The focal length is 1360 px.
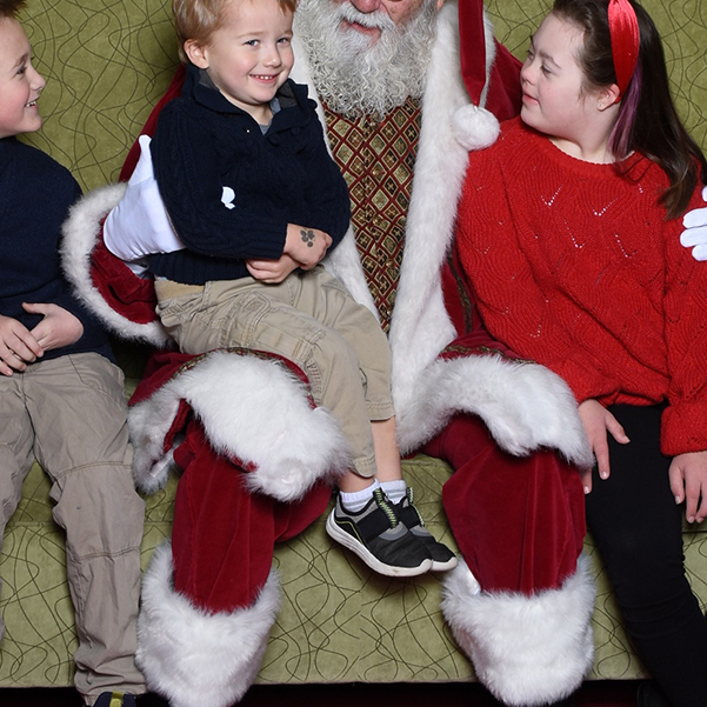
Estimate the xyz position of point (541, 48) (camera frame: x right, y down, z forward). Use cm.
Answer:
(30, -49, 218)

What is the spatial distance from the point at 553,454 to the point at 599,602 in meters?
0.31

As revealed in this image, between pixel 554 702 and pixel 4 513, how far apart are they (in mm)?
867

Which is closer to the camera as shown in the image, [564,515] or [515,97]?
[564,515]

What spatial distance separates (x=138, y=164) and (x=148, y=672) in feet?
2.61

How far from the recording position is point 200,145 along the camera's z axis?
2.06 metres

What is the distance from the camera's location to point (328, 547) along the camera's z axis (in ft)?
6.92

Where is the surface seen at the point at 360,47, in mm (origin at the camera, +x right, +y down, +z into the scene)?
(12, -524, 2307)

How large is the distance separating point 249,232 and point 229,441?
1.15ft

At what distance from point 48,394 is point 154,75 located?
2.53 ft

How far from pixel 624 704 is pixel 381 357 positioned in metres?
0.80

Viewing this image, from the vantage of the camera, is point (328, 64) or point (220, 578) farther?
point (328, 64)

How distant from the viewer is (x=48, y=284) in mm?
2282

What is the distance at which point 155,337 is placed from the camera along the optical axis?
2.24 metres

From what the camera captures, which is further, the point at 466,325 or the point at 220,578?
the point at 466,325

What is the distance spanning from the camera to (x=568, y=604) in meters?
1.99

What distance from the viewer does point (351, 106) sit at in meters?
2.37

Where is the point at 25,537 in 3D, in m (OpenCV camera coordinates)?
(-0.50, 0.28, 2.07)

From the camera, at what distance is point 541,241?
2212 millimetres

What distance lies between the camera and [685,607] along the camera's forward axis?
2059mm

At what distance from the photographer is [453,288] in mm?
2377
